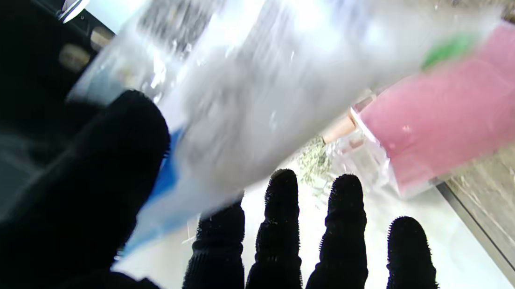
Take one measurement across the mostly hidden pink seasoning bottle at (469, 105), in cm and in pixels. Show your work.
Real size ≈ 6.2 cm
Edge pixels: (446, 65), (494, 150)
Size in the image = √((494 − 446)² + (150 − 65)²) = 98 px
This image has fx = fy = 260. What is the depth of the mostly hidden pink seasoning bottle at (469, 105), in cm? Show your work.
Depth = focal length × real size ÷ size in the image = 260 × 6.2 ÷ 98 = 16.4 cm
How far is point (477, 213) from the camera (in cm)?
37.7
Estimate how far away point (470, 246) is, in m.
0.456
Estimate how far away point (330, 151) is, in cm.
68.5
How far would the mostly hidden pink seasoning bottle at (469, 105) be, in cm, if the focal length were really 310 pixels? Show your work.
Depth = focal length × real size ÷ size in the image = 310 × 6.2 ÷ 98 = 19.6 cm
